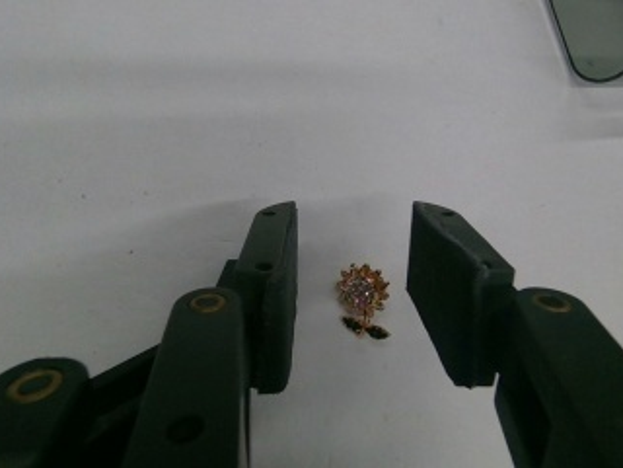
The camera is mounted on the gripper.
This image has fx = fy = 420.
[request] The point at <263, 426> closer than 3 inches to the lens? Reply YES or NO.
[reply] NO.
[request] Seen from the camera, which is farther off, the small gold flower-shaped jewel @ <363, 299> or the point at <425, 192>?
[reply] point at <425, 192>
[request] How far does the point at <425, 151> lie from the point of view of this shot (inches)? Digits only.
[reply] 6
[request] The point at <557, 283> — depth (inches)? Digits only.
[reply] 6
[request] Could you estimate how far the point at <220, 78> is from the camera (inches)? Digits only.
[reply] 5
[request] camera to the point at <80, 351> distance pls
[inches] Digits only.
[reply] 4
